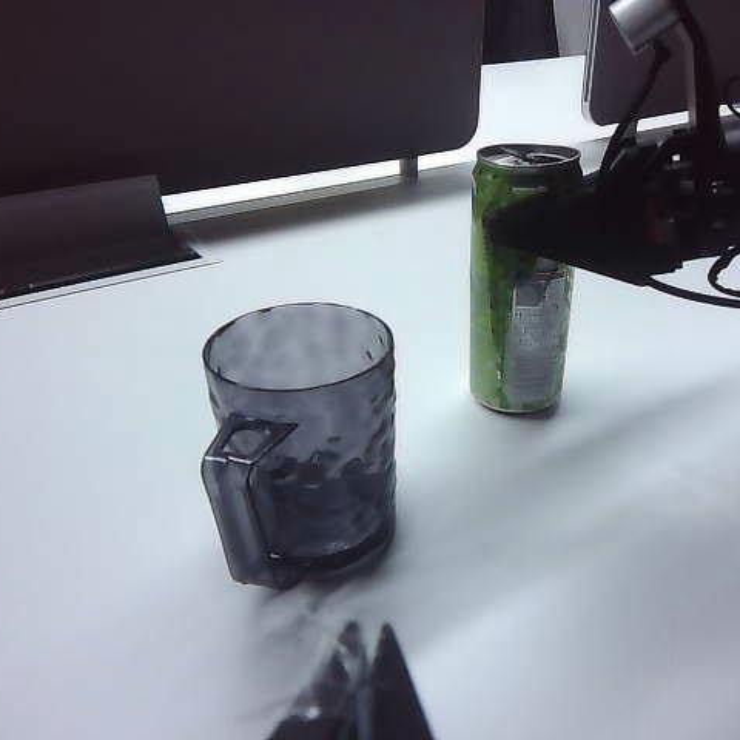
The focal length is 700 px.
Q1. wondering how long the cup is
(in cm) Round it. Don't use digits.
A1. twelve centimetres

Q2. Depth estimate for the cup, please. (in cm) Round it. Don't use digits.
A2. twenty-six centimetres

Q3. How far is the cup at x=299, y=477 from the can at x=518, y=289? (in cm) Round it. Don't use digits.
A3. sixteen centimetres

